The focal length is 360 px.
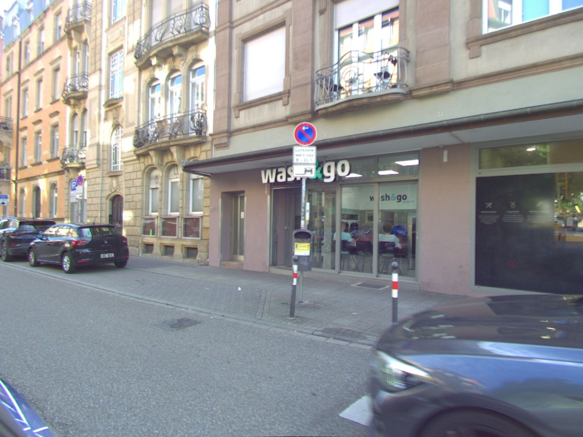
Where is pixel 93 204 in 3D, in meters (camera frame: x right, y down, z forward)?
(-9.77, -0.68, 18.12)

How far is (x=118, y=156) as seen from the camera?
1723 cm

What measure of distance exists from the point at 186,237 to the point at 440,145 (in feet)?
30.3

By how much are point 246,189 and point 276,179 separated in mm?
1767

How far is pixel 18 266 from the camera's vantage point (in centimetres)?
1240

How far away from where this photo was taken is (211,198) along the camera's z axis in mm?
12088

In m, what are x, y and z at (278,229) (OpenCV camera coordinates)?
(-0.38, 0.32, 10.68)

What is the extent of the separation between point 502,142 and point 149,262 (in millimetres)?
11940

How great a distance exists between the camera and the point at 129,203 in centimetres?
1593

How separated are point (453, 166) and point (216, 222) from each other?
7.47 metres

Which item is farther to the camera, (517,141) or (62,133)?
(62,133)

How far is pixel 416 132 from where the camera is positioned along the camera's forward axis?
6.72 m

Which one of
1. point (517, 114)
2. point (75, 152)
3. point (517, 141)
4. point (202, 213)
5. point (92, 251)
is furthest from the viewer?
point (75, 152)

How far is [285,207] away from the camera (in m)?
10.9

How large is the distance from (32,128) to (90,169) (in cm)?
1024

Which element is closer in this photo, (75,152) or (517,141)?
(517,141)

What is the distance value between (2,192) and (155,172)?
1854 cm

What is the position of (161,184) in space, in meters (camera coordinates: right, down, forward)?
(-5.09, -1.31, 14.41)

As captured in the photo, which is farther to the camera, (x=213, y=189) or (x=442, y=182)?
(x=213, y=189)

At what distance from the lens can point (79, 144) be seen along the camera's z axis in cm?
1940

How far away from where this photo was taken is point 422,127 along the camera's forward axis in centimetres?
652

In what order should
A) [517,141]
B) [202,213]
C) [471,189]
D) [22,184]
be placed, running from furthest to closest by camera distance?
[22,184]
[202,213]
[471,189]
[517,141]

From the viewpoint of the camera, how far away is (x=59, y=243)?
35.7 feet
